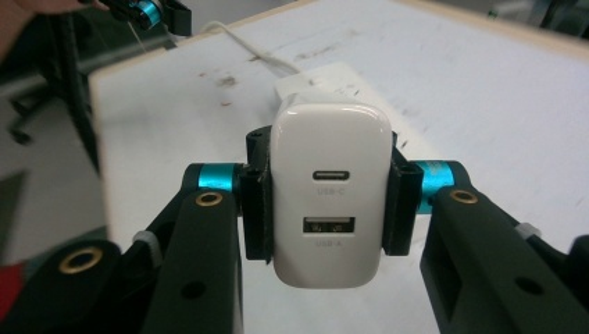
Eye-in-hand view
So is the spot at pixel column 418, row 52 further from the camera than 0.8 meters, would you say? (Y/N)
N
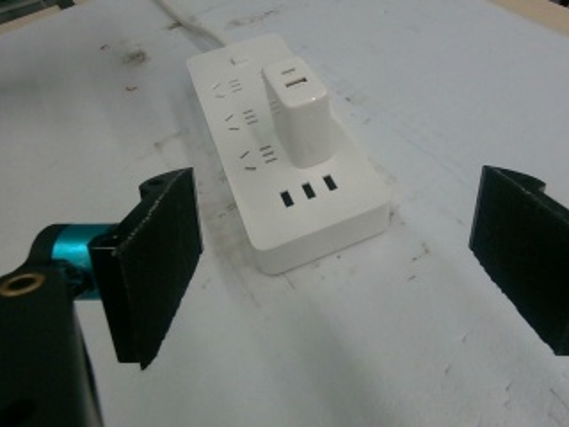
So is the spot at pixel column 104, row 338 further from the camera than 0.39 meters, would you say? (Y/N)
N
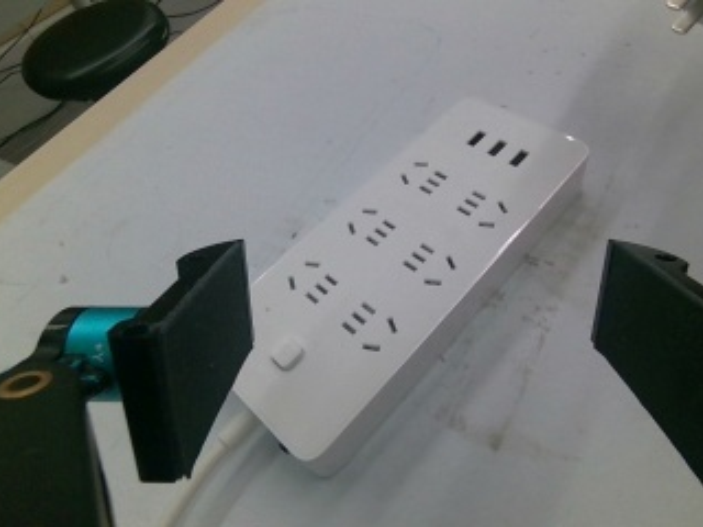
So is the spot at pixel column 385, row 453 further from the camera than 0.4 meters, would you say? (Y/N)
N
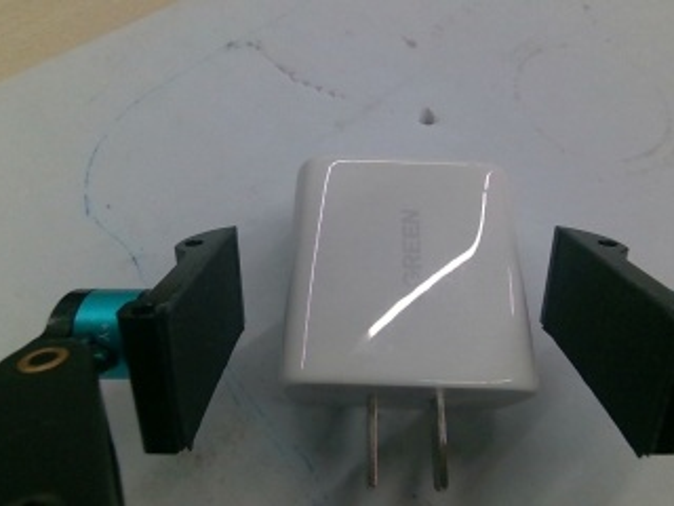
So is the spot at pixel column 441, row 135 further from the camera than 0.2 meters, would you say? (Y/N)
N
